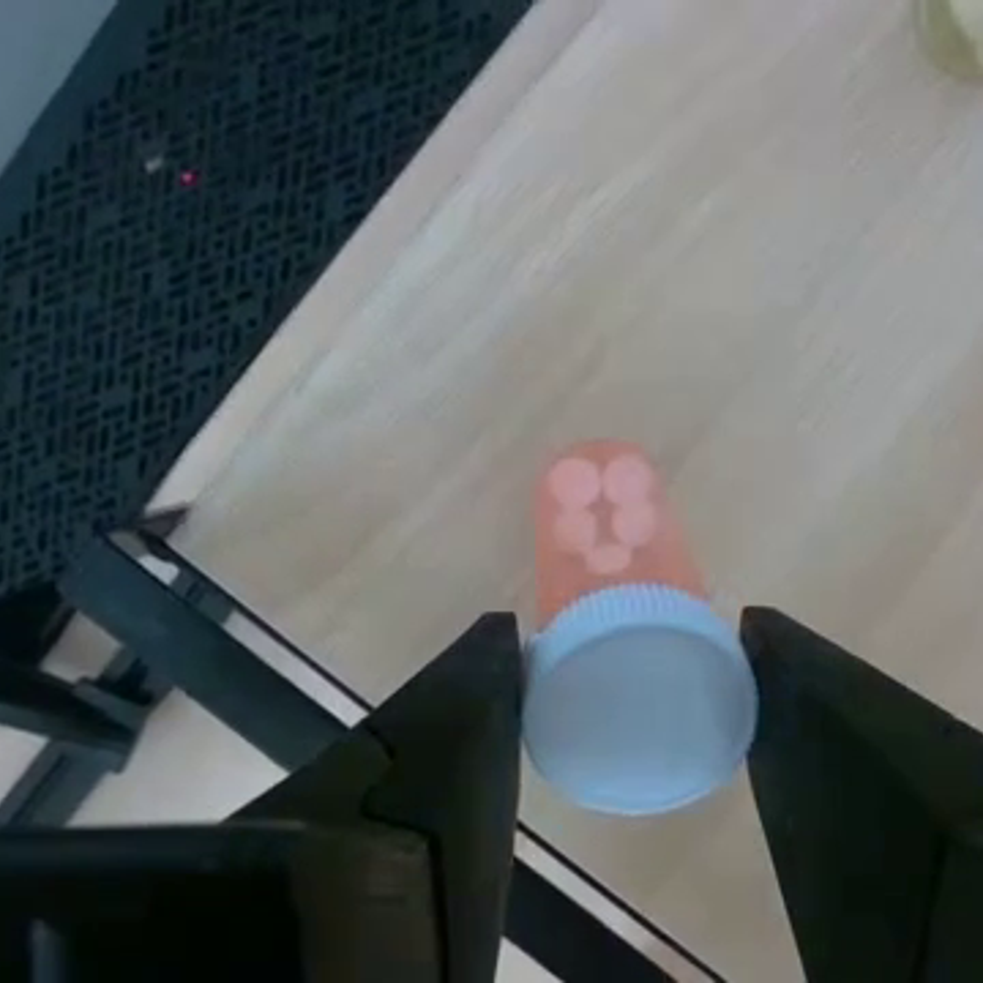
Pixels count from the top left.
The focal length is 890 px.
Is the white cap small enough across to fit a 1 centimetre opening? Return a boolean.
false
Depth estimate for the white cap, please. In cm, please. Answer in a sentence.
The camera is separated from the white cap by 9.3 centimetres.
